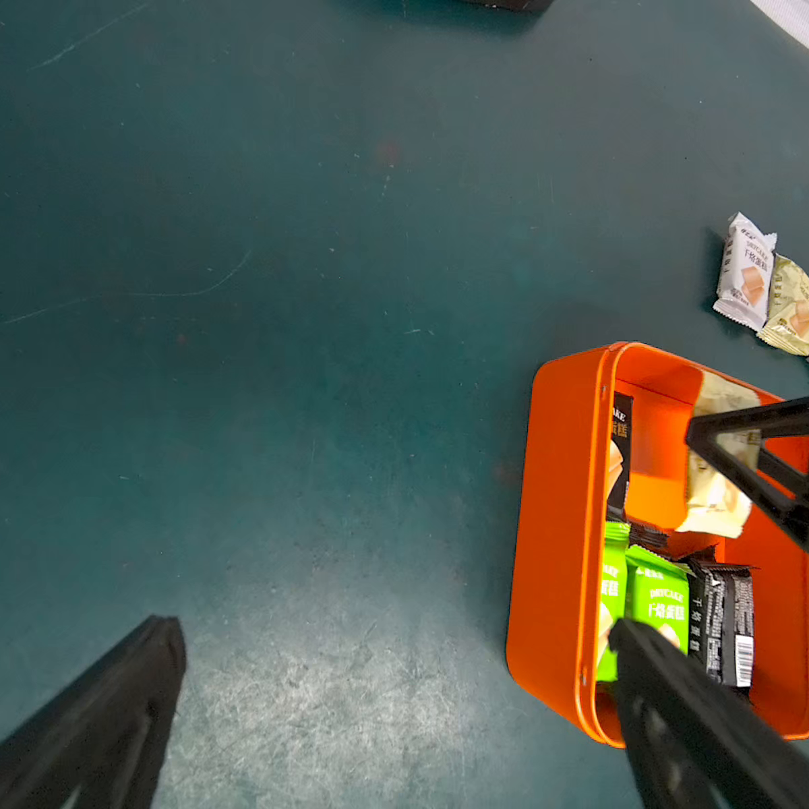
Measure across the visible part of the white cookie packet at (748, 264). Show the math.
Physical size ≈ 8.0 cm
Edges: (738, 322), (756, 227)
Size in the image = √((756 - 738)² + (322 - 227)²) = 97 px
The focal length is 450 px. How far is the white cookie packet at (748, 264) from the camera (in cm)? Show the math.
Distance = focal length · physical size / size in the image = 450 · 8.0 / 97 = 37.1 cm
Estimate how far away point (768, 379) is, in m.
0.372
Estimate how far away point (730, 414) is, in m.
0.233
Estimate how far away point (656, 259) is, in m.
0.334
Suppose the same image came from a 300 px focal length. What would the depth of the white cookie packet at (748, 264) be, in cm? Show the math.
Distance = focal length · physical size / size in the image = 300 · 8.0 / 97 = 24.7 cm
